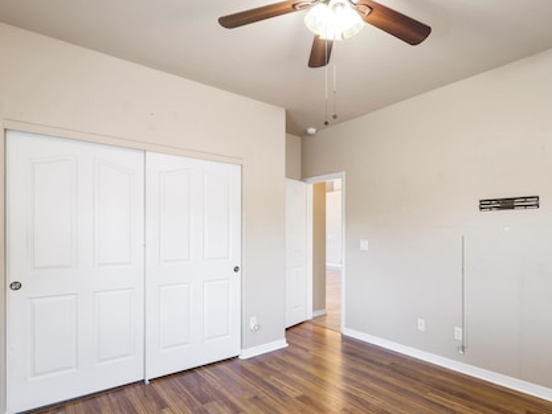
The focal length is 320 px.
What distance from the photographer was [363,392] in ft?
8.25

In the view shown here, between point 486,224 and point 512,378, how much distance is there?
1.36 m

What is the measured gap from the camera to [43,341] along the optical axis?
8.76 ft

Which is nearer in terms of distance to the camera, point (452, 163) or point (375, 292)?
point (452, 163)

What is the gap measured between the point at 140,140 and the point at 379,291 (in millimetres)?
2907

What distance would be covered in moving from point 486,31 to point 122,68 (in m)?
2.91

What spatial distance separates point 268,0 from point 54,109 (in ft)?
5.93

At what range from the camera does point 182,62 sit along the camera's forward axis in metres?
3.07

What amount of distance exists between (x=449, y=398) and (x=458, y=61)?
282cm

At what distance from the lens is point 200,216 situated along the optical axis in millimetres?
3387

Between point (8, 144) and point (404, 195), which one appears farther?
point (404, 195)

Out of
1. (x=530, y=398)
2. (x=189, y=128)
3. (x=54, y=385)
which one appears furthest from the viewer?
(x=189, y=128)

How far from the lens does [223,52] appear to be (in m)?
2.83

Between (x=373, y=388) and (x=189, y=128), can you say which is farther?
(x=189, y=128)

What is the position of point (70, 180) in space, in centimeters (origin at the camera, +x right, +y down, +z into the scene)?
(-156, -18, 286)

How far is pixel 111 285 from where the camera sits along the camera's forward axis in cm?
295

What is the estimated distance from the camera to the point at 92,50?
2.99m

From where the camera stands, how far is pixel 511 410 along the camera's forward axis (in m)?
2.07

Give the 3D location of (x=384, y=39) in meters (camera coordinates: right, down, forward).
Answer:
(0.83, -1.23, 2.42)

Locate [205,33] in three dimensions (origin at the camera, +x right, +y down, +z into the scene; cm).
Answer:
(-48, -126, 262)

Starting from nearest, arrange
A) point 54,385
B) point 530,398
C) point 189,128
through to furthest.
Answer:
point 530,398, point 54,385, point 189,128

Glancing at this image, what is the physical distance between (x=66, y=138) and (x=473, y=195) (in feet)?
11.4

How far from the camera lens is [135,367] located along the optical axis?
9.79ft
